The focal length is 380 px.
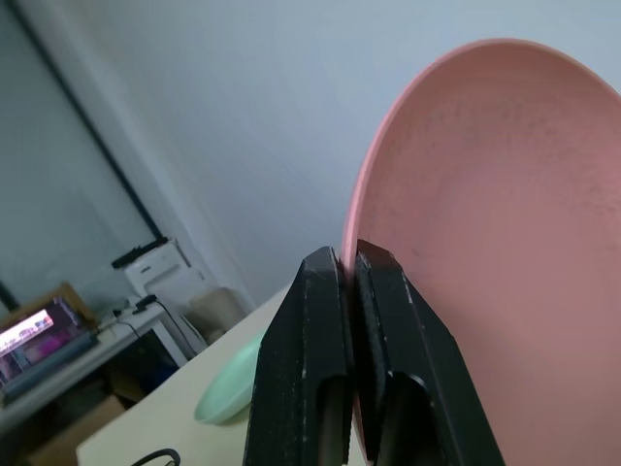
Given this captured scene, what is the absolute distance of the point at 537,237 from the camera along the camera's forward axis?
150mm

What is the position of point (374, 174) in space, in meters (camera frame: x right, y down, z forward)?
(0.019, -0.016, 0.107)

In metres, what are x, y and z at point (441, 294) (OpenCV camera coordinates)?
(0.043, 0.020, 0.122)

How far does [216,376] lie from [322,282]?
2.067 ft

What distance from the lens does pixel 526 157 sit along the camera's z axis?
0.154 metres

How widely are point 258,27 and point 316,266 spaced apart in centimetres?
94.2

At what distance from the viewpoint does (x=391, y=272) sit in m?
0.075

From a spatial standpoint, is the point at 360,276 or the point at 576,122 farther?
the point at 576,122

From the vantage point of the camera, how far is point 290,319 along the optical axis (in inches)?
2.70

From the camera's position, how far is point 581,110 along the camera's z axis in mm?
155

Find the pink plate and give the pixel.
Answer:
(495, 244)

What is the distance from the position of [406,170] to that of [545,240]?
0.077 meters

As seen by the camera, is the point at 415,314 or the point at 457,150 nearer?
the point at 415,314

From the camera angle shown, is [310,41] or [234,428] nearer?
[234,428]

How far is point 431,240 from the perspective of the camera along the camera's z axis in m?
0.126

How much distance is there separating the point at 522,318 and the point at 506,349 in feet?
0.053

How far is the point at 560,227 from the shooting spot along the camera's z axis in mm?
158

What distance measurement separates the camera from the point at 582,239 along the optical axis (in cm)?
16.1
